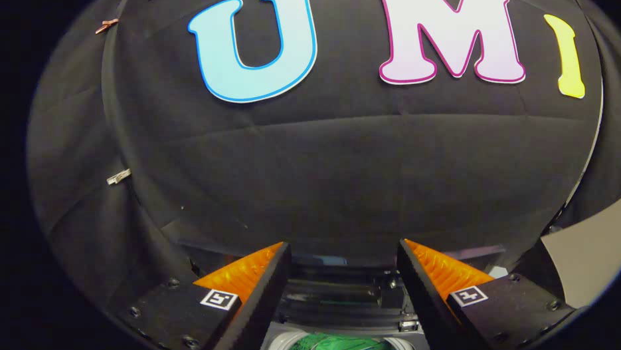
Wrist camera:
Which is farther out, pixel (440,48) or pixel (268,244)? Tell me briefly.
It's pixel (268,244).
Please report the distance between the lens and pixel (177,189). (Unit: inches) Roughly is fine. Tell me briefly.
The depth is 27 inches.
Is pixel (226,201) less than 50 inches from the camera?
Yes
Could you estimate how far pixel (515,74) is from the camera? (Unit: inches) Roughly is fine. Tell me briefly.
Looks like 10 inches.
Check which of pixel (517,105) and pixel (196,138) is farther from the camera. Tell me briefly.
I'd go with pixel (196,138).
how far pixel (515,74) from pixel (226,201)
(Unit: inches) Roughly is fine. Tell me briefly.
Estimated: 34 inches.
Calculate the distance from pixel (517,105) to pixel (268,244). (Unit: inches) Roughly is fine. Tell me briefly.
Roughly 34 inches.
